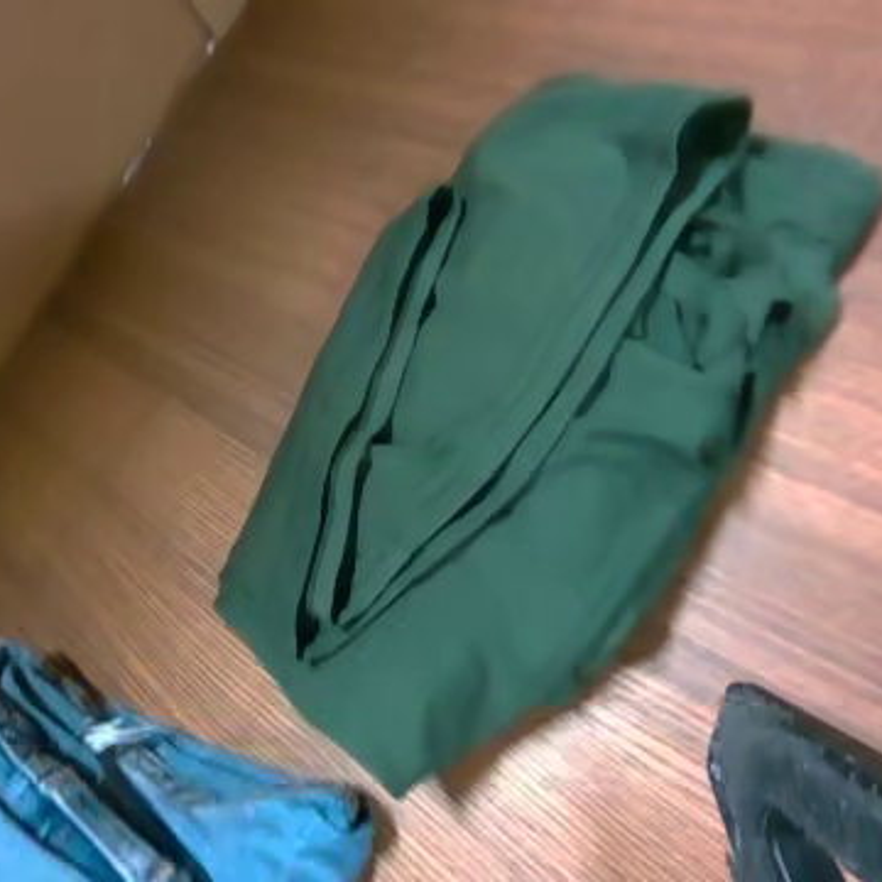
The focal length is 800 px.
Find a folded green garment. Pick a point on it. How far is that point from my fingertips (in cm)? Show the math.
Where the fingertips would meet: pixel (327, 725), depth ≈ 9.5 cm
Folded green garment: pixel (530, 417), depth ≈ 22.7 cm
Forward = object depth − fingertip depth = 22.7 − 9.5 = 13.2 cm
Right of the fingertips ≈ 5.7 cm
Down from the fingertips ≈ -4.1 cm
Total distance = √(forward² + right² + down²) = √(13.2² + 5.7² + (-4.1)²) = 15.0 cm
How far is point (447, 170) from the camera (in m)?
0.327
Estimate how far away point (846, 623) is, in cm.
21.9
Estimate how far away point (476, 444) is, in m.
0.232
